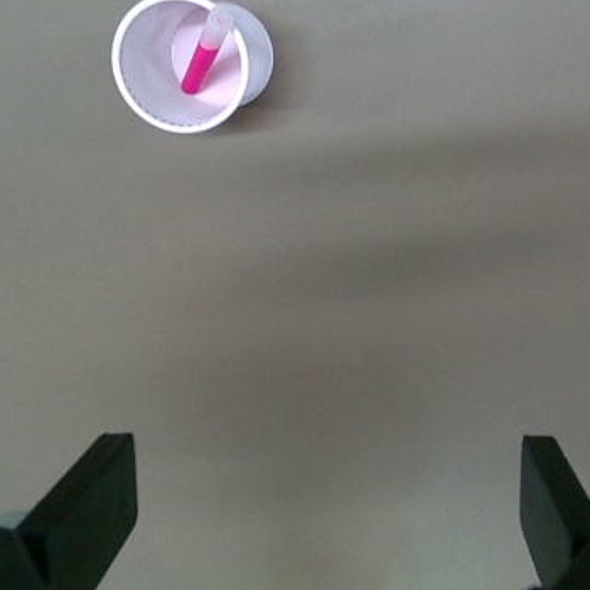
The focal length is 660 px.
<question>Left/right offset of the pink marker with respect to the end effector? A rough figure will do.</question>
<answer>left by 0.08 meters</answer>
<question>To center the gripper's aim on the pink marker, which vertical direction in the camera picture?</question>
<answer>up</answer>
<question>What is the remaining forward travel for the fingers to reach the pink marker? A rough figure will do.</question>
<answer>0.25 meters</answer>
